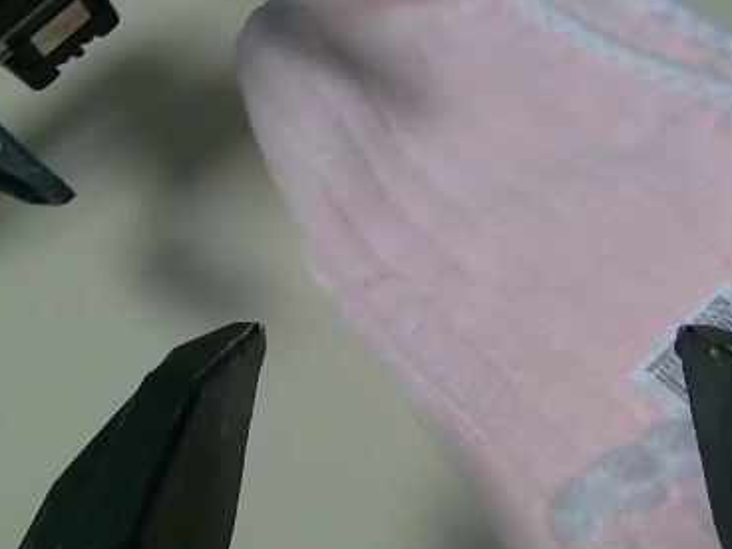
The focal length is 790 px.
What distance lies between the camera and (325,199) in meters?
0.24

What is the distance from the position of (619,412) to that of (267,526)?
0.268ft

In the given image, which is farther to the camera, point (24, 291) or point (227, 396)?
point (24, 291)

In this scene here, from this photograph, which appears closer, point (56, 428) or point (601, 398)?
point (601, 398)

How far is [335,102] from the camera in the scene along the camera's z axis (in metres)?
0.26

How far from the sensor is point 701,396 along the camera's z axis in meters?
0.12

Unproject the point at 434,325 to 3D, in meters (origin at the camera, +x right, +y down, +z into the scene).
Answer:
(0.017, 0.012, 0.191)

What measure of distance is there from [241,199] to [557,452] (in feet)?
0.46

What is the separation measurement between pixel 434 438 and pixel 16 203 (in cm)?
20.7

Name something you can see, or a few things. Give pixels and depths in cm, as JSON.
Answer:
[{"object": "strip", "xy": [555, 227], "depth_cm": 18.9}]

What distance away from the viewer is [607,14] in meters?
0.25

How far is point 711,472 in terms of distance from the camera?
11.0 centimetres

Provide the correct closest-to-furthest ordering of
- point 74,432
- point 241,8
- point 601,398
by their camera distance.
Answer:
1. point 601,398
2. point 74,432
3. point 241,8

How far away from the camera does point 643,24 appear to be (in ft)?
0.78

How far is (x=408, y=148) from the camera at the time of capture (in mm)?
233

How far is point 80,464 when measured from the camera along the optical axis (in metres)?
0.09

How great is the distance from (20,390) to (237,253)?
76 mm

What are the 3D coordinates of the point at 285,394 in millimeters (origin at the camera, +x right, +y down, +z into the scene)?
(-20, 31, 199)
